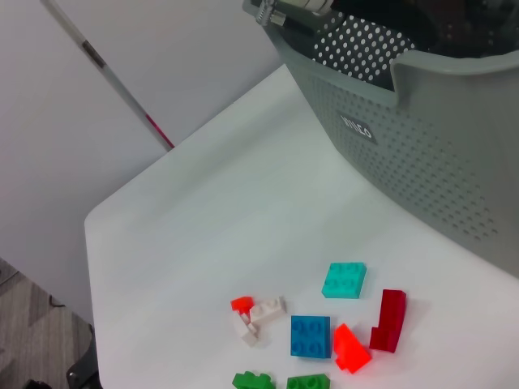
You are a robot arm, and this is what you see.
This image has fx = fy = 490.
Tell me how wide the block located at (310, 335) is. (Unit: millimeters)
Looks like 32 millimeters.
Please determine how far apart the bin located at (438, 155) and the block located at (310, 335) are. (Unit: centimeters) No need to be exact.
That's roughly 17 centimeters.
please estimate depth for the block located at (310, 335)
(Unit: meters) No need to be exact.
About 0.38 meters from the camera.
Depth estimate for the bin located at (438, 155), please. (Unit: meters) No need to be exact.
The camera is 0.30 meters from the bin located at (438, 155).
